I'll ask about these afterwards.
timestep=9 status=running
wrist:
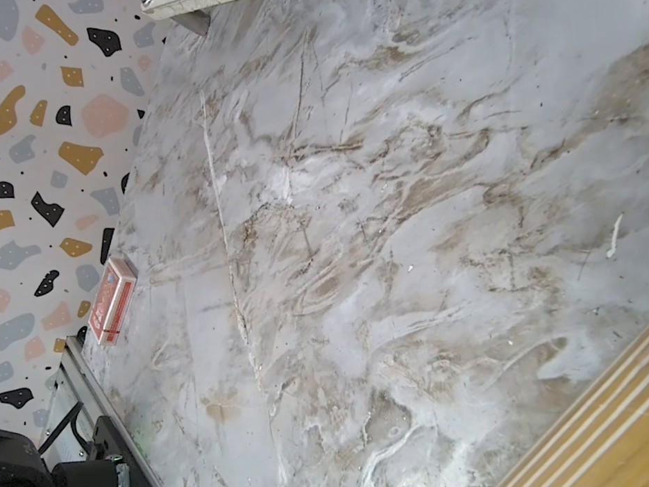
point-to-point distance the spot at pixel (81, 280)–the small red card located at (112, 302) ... 18.7 centimeters.
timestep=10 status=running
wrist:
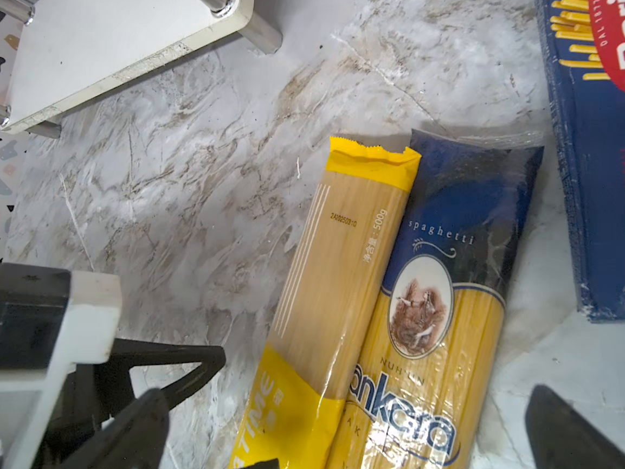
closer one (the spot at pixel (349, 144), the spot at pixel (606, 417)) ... The spot at pixel (606, 417).
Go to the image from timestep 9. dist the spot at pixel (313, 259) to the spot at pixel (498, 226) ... 14.4 centimeters.
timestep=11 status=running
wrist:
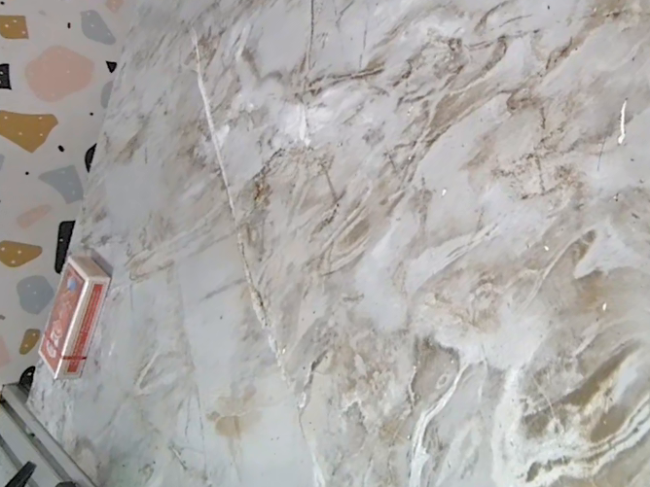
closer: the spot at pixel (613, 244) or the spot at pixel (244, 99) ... The spot at pixel (613, 244).
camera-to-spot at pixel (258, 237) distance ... 49.3 centimeters.
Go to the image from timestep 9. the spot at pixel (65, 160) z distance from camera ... 68.6 centimeters.
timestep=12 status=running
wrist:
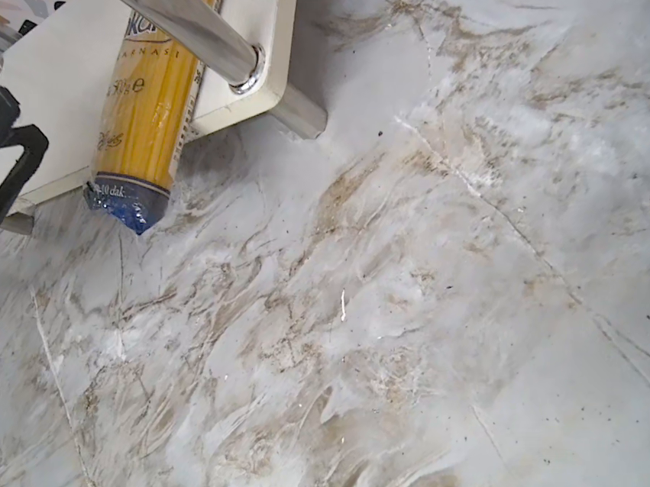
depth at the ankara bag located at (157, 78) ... 36.2 centimeters.
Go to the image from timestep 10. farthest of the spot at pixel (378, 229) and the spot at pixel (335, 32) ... The spot at pixel (335, 32).
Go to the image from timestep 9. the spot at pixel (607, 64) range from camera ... 22.9 centimeters.
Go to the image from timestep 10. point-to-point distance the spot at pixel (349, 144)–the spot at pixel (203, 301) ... 20.2 centimeters.
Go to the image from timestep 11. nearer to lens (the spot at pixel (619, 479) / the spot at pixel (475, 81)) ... The spot at pixel (619, 479).
